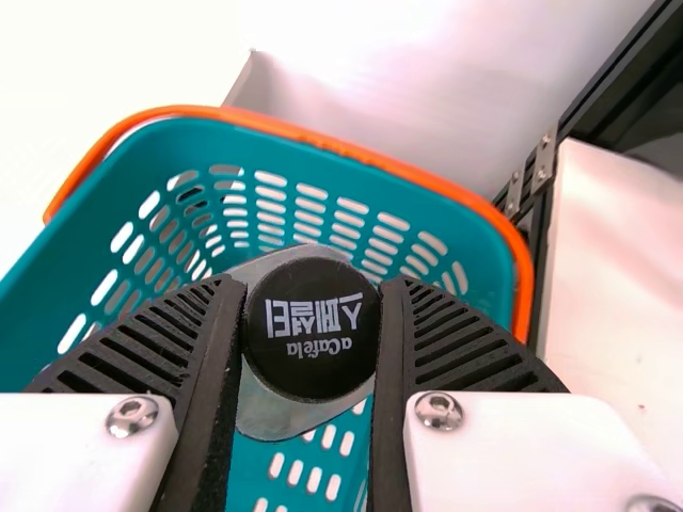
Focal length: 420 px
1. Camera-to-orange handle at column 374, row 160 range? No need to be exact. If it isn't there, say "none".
The z-distance from the camera to the orange handle at column 374, row 160 is 293 millimetres.
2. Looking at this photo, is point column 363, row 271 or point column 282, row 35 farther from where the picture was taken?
Comparing point column 282, row 35 and point column 363, row 271, the more distant object is point column 282, row 35.
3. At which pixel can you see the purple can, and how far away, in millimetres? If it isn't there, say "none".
none
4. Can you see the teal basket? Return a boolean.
true
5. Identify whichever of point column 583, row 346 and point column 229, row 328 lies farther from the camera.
Of the pair point column 583, row 346 and point column 229, row 328, the one farther out is point column 583, row 346.
